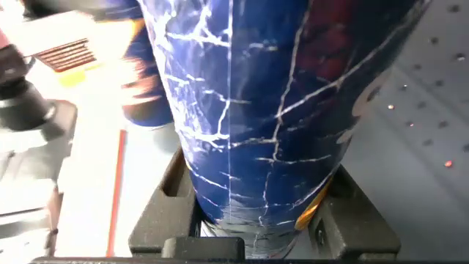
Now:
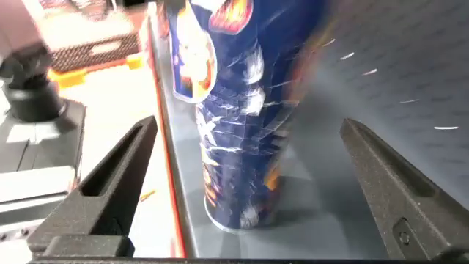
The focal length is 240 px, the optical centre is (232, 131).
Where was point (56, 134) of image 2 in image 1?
[43, 142]
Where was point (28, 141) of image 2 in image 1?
[12, 151]
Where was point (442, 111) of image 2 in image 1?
out of view
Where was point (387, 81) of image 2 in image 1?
[415, 83]
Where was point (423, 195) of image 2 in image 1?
on the gripper
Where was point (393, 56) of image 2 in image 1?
[427, 46]
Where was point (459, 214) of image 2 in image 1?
on the gripper
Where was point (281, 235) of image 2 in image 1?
out of view
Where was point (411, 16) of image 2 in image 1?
out of view
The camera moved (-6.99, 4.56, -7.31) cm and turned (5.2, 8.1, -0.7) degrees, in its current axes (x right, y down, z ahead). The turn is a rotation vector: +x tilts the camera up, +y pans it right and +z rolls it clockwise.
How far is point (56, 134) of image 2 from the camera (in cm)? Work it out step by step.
Same point in image 1: (43, 142)
Lens distortion: small
Without the rotation = (43, 142) rotated by (-5.2, -8.1, 0.7) degrees = (-22, 164)
Shift in x = -22 - 56 = -78 px
Pixels from centre = -22 - 232 = -254 px
Depth = (focal length × move right - pixels from centre × move ahead) / shift = (240 × (-6.99) - (-254) × (-7.31)) / (-78) = (-1677.6 - 1856.74) / (-78) = -3534.34 / (-78) = 45.3 cm
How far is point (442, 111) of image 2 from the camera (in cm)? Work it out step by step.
Same point in image 1: out of view, so can't triangulate
Estimated depth ≈ 26.7 cm
